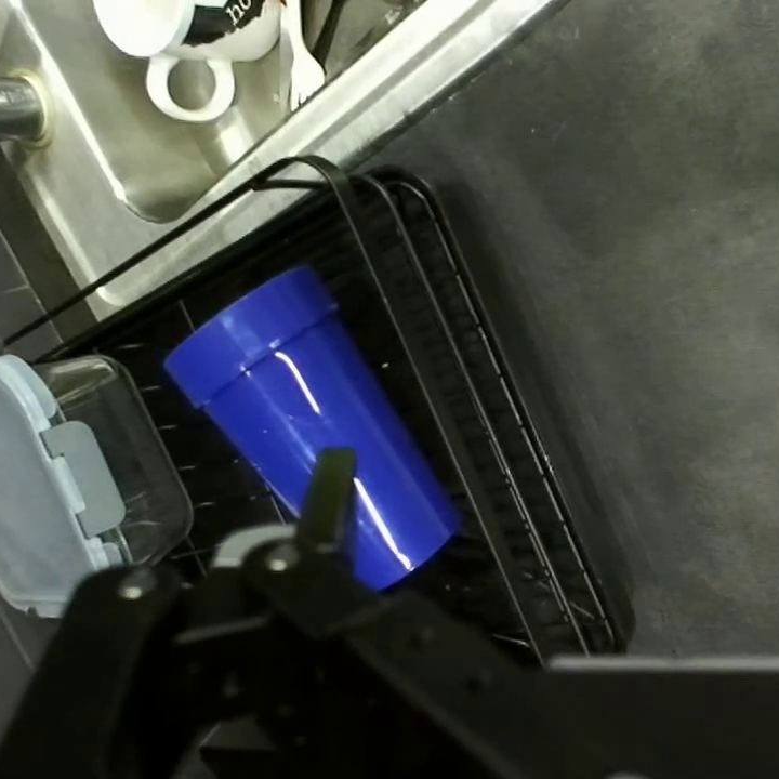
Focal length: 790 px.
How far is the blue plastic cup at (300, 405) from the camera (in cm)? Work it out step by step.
Real size ~ 15.1 cm
Opposite edges: (229, 305), (417, 568)
Apparent size = sqrt((417 - 229)**2 + (568 - 305)**2) = 323 px
Depth = focal length * real size / apparent size = 790 * 15.1 / 323 = 36.9 cm
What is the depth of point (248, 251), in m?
0.449
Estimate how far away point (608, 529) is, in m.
0.436
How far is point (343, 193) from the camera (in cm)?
36.3
